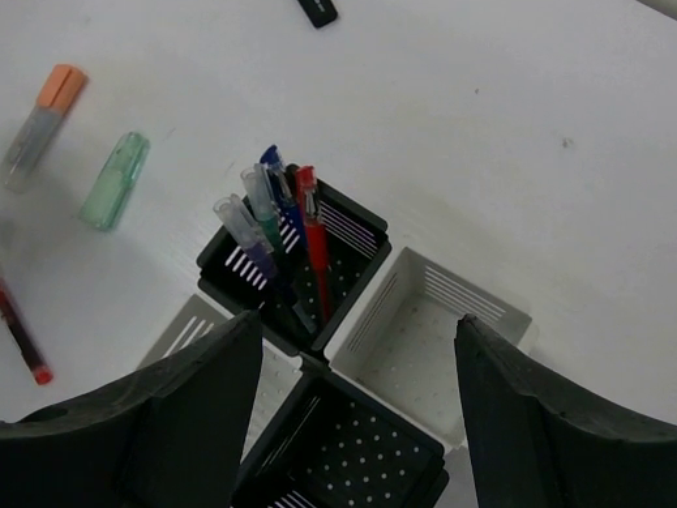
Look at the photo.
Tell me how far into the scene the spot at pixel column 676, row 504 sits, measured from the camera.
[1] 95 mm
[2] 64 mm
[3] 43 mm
3
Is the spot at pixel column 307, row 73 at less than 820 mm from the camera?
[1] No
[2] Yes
2
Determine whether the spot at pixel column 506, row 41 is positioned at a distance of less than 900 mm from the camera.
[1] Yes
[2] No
1
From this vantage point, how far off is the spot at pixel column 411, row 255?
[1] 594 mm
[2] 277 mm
2
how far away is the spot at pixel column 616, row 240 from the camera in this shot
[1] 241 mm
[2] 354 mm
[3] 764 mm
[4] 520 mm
2
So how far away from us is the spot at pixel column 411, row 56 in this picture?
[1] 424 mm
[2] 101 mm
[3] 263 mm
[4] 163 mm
1
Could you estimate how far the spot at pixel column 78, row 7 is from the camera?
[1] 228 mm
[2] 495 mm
2
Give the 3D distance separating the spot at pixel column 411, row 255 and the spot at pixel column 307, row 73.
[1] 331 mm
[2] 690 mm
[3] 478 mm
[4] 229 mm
4
